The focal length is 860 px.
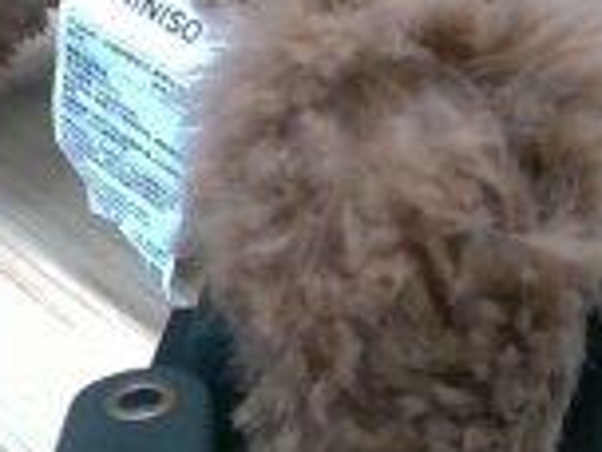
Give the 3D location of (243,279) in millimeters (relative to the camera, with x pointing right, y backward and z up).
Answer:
(-5, -74, -5)

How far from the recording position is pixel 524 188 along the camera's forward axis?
73 millimetres

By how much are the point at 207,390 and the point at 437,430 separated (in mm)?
20

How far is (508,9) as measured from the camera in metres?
0.077

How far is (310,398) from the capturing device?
0.072 metres

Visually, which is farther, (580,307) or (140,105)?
(140,105)

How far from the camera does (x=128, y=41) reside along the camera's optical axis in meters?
0.142

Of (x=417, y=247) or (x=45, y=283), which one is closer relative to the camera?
(x=417, y=247)

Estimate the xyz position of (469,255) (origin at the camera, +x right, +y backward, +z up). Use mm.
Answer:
(14, -70, -2)

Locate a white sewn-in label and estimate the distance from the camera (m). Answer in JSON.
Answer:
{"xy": [124, 93], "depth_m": 0.150}

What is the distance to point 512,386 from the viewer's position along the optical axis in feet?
0.236

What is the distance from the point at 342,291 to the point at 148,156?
0.277 feet

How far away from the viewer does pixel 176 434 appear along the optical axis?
0.068m

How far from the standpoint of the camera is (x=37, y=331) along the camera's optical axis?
193 mm

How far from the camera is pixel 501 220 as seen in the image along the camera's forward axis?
71mm

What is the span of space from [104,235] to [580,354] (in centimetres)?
15.3

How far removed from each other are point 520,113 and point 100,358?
0.134 m
